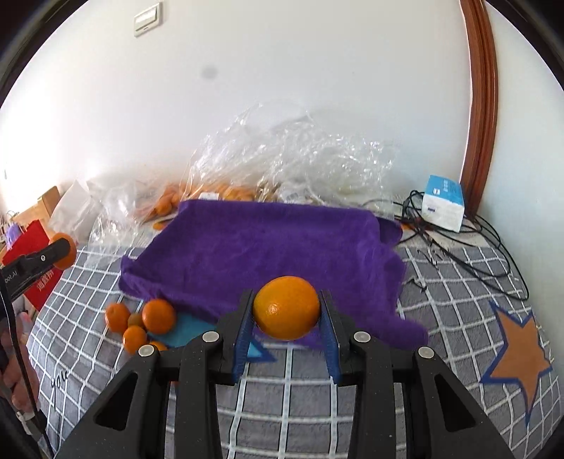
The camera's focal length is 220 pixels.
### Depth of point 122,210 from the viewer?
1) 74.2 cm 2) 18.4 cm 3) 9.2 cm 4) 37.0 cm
4)

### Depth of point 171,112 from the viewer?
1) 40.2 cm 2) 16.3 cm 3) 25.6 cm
1)

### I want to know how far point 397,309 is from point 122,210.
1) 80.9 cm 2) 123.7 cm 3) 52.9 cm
3)

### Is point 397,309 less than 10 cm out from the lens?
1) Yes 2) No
2)

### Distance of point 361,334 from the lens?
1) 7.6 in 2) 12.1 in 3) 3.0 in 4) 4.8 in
3)

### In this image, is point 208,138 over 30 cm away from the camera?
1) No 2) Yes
2)

